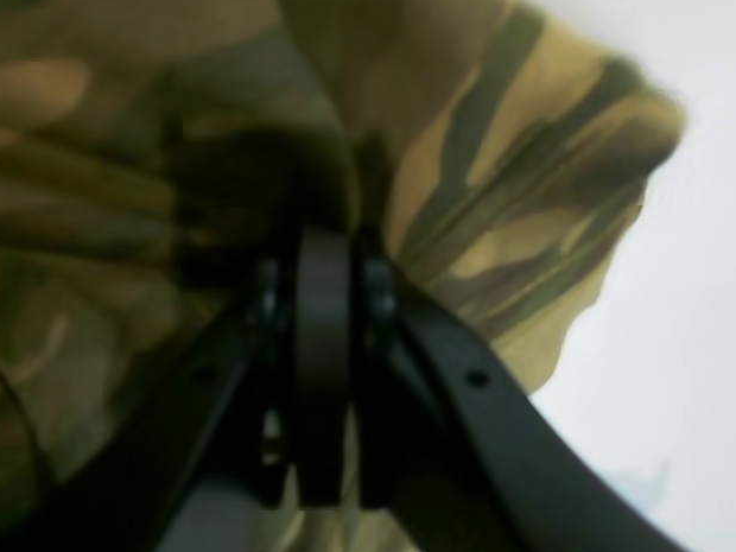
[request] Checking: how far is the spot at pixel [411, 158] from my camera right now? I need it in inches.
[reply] Approximately 4.6 inches.
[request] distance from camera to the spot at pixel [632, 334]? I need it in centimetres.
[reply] Depth: 14.8 centimetres.
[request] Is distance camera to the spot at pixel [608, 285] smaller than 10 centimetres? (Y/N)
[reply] N.
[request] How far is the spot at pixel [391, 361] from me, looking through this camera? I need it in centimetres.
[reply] Maybe 8.9 centimetres.
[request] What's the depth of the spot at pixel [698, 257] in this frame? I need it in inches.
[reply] Estimated at 5.7 inches.
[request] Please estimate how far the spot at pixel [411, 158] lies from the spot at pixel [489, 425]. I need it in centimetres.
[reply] About 5.8 centimetres.
